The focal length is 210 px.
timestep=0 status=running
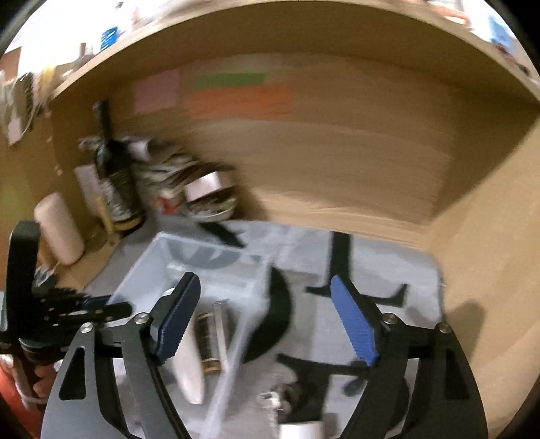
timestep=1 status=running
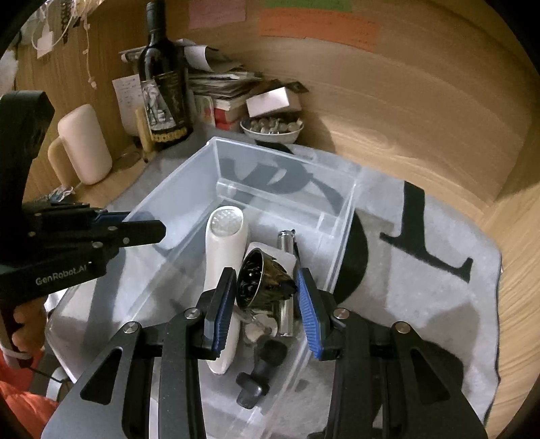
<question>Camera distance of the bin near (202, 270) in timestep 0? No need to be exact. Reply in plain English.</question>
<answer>Roughly 30 cm from the viewpoint.</answer>
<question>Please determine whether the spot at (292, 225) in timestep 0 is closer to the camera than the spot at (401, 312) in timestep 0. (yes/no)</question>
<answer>No.</answer>
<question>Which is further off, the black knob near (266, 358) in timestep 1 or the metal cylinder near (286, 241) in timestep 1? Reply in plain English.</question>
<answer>The metal cylinder, it's more distant.</answer>
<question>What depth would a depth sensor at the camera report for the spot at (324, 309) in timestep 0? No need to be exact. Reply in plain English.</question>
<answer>I'd estimate 26 cm.</answer>
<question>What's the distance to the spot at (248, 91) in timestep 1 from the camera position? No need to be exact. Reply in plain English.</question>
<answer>Depth: 30 cm.</answer>
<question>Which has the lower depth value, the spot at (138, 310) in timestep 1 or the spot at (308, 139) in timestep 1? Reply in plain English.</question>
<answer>The spot at (138, 310) in timestep 1 is the nearer one.</answer>
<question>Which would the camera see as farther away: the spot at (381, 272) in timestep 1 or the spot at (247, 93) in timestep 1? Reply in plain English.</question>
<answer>The spot at (247, 93) in timestep 1 is farther.</answer>
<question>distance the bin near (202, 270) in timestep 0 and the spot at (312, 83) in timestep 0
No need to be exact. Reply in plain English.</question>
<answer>Best guess: 35 cm.</answer>
